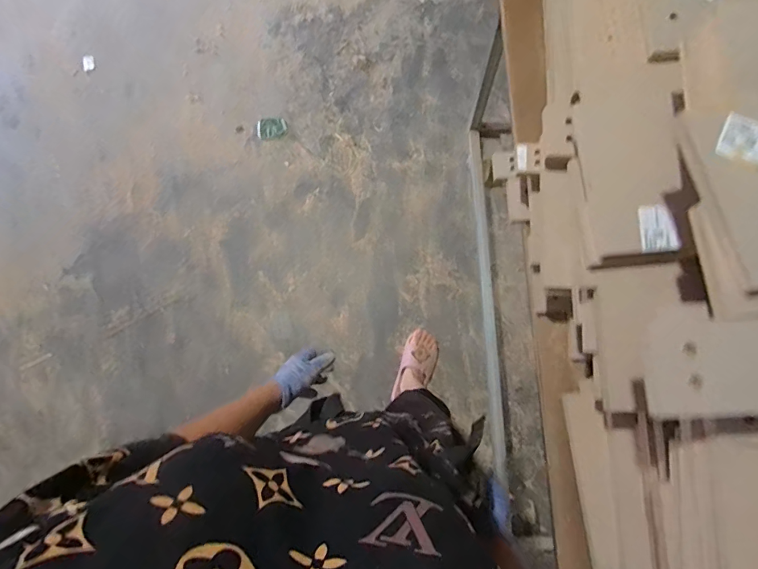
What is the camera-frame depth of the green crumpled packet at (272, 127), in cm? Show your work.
Edges: (256, 129), (288, 129)
True size across the line of sight ≈ 10.2 cm
Size in pixels = 288 − 256 = 32 px
Focal length ≈ 430 px
Distance = focal length × true size ÷ size in pixels = 430 × 10.2 ÷ 32 = 137.1 cm
